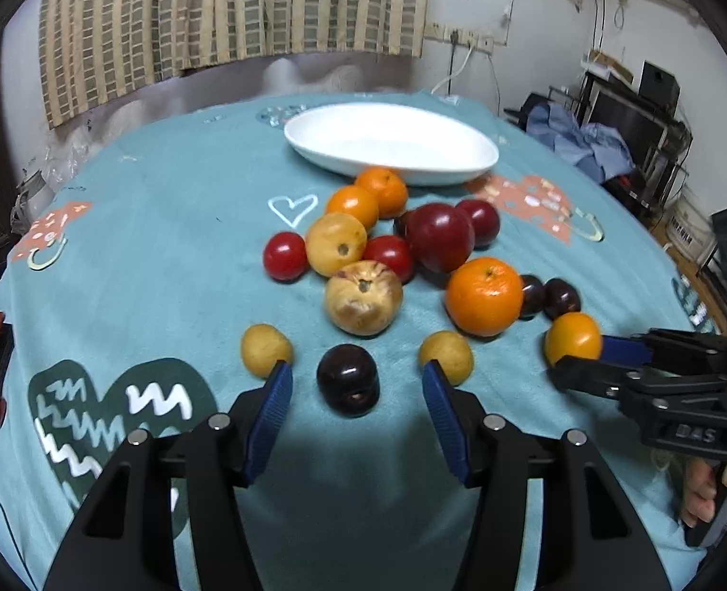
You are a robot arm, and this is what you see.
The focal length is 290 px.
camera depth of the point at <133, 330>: 14 cm
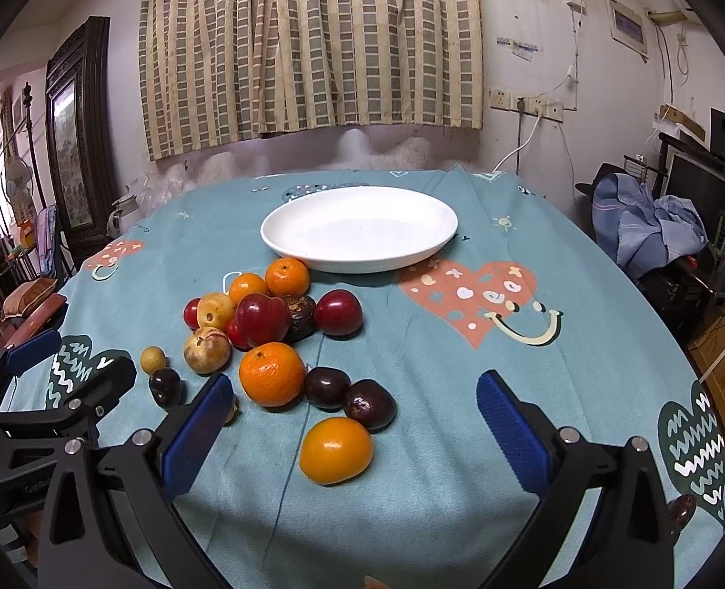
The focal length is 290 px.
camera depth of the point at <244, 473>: 15 cm
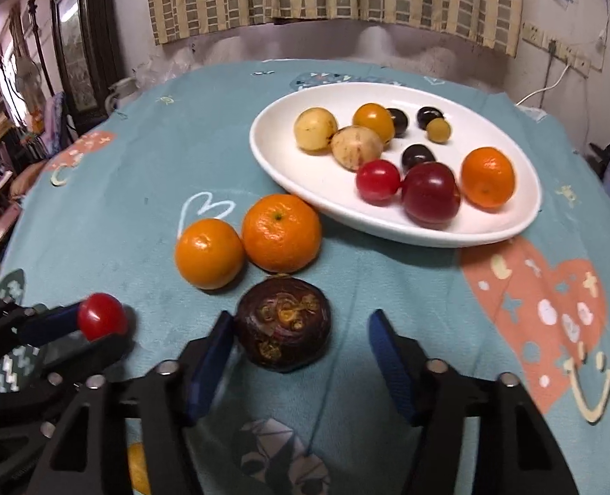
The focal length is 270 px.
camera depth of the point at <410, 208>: 15 cm
